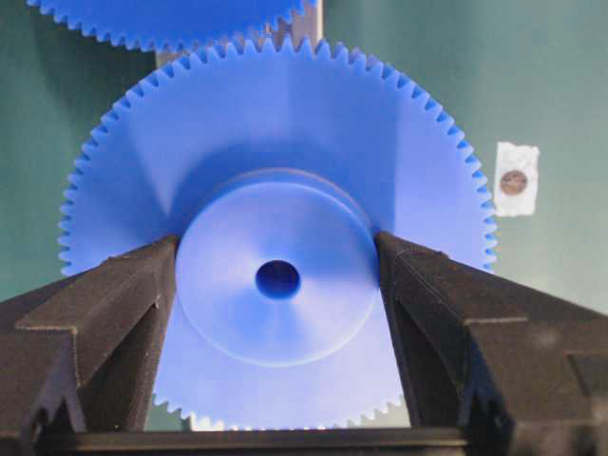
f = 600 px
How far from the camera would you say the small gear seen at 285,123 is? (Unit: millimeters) 176 mm
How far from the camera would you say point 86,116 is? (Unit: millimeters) 249 mm
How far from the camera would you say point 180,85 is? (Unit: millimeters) 172 mm
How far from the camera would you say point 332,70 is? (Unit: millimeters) 174 mm
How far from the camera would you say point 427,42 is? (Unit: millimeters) 237 mm
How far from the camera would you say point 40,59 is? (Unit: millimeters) 241 mm
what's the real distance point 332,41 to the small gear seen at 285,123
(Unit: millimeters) 76 mm
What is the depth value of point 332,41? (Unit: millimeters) 237 mm
